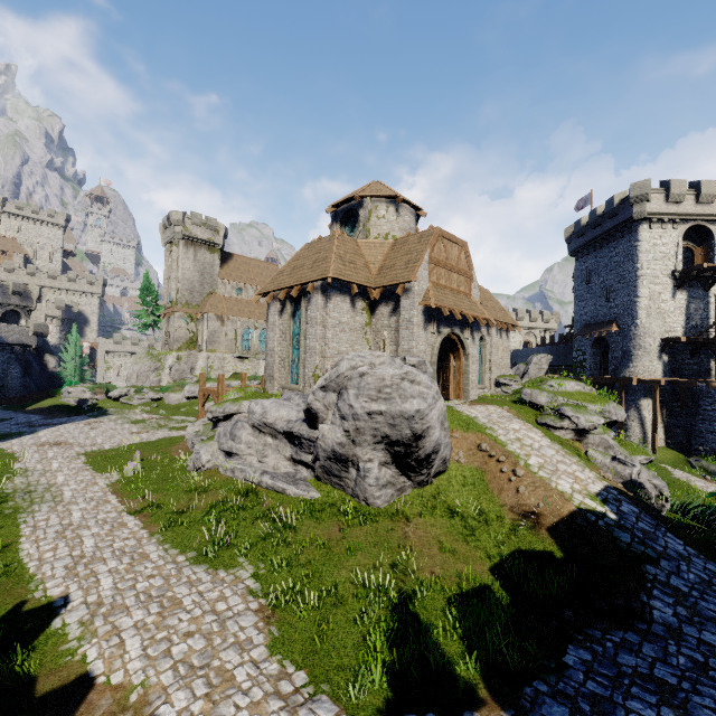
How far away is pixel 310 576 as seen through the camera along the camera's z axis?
9.55 m

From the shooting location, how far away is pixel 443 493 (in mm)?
13086

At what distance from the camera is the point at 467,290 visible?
20.8 meters

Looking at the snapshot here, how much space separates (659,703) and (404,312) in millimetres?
14376

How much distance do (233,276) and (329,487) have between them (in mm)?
50886

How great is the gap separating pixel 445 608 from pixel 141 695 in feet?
20.9

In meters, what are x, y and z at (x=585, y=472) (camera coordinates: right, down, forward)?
(8.16, 4.11, 12.83)

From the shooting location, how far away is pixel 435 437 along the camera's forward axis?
12383 mm

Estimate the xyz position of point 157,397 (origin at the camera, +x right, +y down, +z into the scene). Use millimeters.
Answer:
(-23472, 4642, 41844)

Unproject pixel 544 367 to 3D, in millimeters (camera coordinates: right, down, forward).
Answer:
(14609, 746, 28078)

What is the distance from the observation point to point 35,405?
4322 cm

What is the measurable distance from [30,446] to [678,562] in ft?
105

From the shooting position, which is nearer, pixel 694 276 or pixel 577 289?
pixel 694 276

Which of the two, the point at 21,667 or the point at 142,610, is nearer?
the point at 21,667

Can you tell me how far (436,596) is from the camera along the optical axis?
9039mm

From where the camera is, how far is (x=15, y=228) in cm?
7462

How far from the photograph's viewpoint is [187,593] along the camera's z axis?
8.92 meters

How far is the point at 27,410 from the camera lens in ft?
134

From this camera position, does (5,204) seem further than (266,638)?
Yes

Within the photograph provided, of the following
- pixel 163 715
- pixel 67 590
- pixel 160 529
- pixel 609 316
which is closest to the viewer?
pixel 163 715

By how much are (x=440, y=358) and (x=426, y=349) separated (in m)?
4.34

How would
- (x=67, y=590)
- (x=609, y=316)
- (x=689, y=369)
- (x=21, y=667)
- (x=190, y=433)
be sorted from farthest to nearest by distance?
(x=609, y=316) → (x=689, y=369) → (x=190, y=433) → (x=67, y=590) → (x=21, y=667)

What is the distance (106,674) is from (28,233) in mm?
100600
